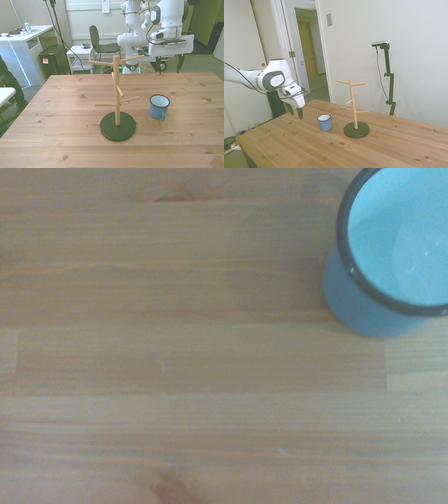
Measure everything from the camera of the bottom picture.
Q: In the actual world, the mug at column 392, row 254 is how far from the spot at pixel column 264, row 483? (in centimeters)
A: ~18.0 centimeters
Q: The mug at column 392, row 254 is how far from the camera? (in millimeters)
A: Roughly 298 millimeters from the viewpoint.
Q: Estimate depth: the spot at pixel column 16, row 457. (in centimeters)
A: It's 29.7 centimeters away.
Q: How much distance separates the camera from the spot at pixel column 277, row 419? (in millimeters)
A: Approximately 289 millimeters.
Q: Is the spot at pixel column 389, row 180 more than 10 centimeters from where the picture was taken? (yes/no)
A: Yes.
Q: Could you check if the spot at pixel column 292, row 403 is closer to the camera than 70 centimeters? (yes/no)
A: Yes.
